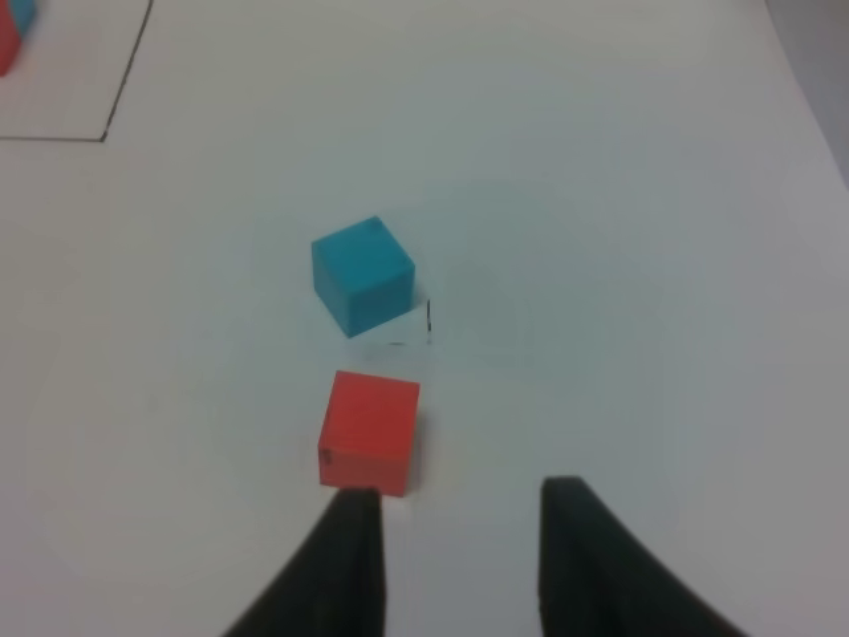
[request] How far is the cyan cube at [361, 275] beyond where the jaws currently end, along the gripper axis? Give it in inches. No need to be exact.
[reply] 12
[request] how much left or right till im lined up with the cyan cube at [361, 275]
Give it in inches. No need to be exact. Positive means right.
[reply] -1
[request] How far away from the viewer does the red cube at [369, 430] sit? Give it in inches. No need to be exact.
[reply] 14
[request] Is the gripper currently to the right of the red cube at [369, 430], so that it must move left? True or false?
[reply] True
